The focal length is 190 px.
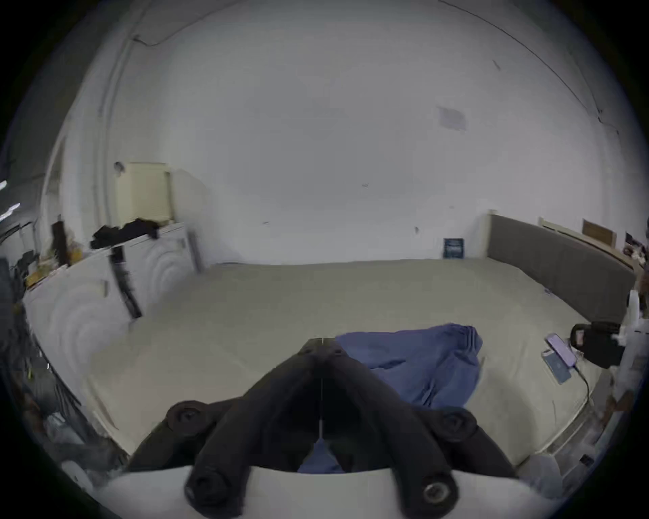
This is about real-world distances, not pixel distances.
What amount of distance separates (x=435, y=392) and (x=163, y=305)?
112.6 centimetres

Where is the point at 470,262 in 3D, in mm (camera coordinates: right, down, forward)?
(1072, 17, 1158)

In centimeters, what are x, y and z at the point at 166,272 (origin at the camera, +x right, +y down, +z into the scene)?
(-92.4, 6.9, 87.4)

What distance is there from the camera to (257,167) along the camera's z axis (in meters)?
1.12

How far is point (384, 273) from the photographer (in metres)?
1.09

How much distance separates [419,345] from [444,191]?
1048 millimetres

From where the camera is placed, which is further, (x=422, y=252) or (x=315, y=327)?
(x=422, y=252)

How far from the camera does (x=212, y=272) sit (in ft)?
3.81

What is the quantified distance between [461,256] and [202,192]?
197.7cm

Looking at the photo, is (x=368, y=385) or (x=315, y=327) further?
(x=315, y=327)

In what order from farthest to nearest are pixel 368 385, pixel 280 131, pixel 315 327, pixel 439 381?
pixel 280 131, pixel 315 327, pixel 439 381, pixel 368 385

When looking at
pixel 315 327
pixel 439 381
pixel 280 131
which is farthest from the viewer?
pixel 280 131

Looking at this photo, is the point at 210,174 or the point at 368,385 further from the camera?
the point at 210,174

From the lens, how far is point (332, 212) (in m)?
1.17

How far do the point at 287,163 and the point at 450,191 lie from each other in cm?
109.3

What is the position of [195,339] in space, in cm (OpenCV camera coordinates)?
(-44.8, 27.4, 52.9)

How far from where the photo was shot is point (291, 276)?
3.595 ft

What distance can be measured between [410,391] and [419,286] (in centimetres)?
62.8

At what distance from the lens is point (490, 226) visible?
107.8 centimetres

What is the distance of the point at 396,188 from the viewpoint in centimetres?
109.3

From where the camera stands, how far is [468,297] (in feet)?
2.37

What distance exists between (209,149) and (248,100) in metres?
0.46

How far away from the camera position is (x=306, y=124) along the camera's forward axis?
1015mm
